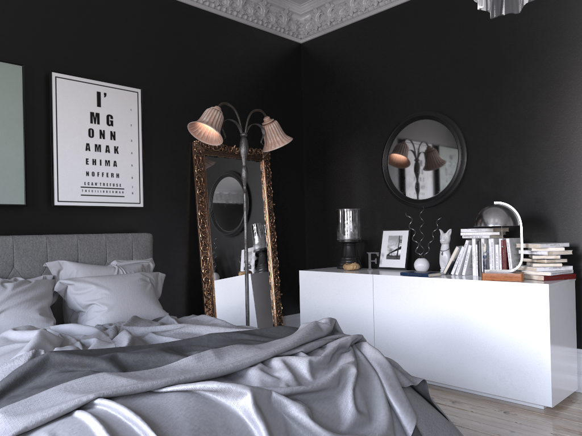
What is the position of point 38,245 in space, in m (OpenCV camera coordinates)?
(-1.88, 0.13, 3.76)

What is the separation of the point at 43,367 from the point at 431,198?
3.68m

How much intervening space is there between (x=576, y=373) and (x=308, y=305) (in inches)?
92.9

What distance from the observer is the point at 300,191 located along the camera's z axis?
19.5 feet

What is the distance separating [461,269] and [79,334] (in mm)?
2983

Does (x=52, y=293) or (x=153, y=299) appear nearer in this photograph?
(x=52, y=293)

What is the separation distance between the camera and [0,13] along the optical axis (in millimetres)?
3763

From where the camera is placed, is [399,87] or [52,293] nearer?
[52,293]

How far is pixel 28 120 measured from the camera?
3.88m

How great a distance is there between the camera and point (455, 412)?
350 cm

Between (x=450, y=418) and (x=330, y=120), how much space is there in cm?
346

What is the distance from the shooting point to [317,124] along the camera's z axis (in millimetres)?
5831

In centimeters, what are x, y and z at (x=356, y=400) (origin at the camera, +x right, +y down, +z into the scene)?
(29, 77, 225)

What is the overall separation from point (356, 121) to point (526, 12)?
74.0 inches

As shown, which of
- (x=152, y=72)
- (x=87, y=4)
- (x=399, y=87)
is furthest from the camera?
(x=399, y=87)

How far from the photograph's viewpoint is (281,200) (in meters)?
5.73

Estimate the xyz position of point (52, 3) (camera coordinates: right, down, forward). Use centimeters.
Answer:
(-190, -179, 402)

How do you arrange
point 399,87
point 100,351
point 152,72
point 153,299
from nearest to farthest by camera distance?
point 100,351 < point 153,299 < point 152,72 < point 399,87

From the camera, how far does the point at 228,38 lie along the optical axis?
525 centimetres

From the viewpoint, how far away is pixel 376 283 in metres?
4.45

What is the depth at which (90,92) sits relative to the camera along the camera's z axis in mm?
4168

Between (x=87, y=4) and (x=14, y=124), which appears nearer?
(x=14, y=124)

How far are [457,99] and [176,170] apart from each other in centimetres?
269
